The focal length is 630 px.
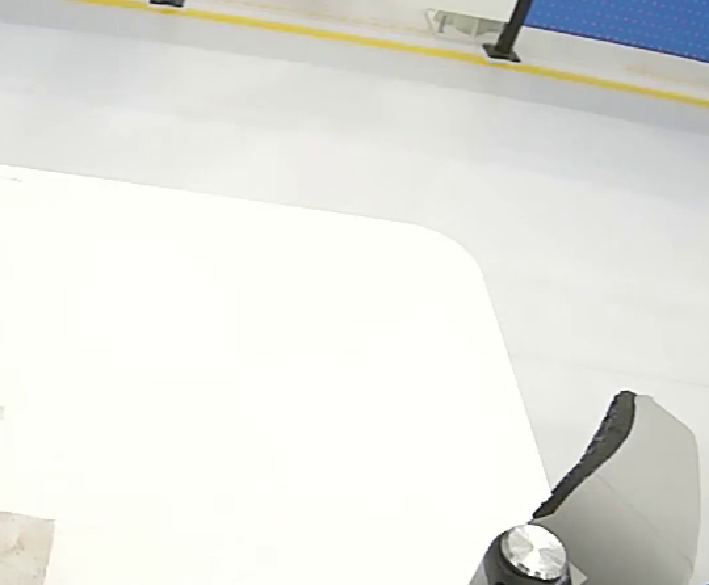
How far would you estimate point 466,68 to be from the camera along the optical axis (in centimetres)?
283.1

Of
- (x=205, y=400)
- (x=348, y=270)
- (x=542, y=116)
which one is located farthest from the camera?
(x=542, y=116)

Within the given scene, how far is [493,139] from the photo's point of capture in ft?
7.700

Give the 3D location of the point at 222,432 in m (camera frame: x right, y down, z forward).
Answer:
(-0.071, 0.075, 0.323)

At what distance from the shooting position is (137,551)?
0.861 ft

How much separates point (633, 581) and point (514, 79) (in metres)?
2.968

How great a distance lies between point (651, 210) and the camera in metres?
2.220

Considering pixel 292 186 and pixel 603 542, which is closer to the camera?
pixel 603 542

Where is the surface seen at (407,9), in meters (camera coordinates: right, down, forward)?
(0.210, -1.195, 2.908)

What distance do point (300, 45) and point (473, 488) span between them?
255.2cm

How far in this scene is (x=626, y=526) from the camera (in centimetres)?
8.9

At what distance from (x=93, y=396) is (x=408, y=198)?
164.5cm

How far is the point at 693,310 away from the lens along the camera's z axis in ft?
5.940

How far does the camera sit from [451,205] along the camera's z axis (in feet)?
6.341

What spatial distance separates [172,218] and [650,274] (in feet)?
5.663

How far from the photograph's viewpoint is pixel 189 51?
7.755 ft

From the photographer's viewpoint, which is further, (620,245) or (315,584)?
(620,245)

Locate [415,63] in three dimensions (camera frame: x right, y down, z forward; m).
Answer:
(0.230, -0.911, 2.742)

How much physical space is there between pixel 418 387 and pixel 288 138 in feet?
5.770

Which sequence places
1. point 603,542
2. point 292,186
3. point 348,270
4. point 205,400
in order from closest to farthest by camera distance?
1. point 603,542
2. point 205,400
3. point 348,270
4. point 292,186

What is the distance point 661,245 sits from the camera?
6.704ft

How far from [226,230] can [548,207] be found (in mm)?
1748

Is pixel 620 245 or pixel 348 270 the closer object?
pixel 348 270
